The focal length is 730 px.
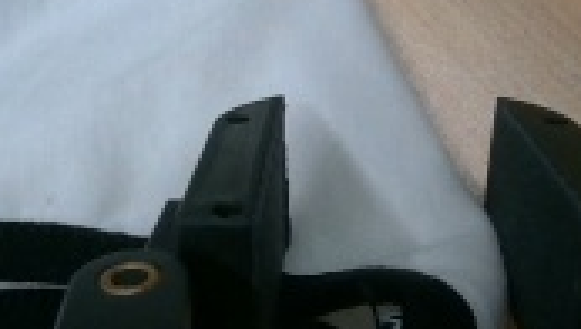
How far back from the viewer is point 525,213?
0.276 ft

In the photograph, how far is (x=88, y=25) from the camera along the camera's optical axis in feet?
0.397

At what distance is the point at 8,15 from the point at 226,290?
0.258 ft

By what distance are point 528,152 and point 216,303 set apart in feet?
0.128

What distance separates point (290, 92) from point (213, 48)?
16 millimetres

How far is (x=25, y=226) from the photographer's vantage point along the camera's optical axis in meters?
0.099

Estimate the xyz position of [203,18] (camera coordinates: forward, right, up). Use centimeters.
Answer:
(11.8, -1.4, 2.4)

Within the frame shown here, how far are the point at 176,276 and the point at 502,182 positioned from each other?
0.045 m

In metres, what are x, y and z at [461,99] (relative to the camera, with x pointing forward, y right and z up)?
(0.121, 0.029, 0.011)

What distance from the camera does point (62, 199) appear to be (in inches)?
4.00

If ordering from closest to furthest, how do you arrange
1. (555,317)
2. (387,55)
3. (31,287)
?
(555,317)
(31,287)
(387,55)

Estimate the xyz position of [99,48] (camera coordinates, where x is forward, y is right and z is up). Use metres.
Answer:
(0.118, -0.031, 0.019)

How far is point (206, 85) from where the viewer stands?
110 mm

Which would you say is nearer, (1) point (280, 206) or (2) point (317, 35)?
(1) point (280, 206)

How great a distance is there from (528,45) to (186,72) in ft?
0.192

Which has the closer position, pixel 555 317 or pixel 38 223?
pixel 555 317

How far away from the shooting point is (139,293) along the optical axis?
6.6 centimetres

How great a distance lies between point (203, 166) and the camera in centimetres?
8.1

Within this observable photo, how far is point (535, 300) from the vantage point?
8.1 centimetres

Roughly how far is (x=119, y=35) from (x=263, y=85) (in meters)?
0.027

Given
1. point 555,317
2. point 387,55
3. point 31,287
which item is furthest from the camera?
point 387,55

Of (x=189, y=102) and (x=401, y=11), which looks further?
(x=401, y=11)

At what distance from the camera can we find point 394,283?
0.086 m
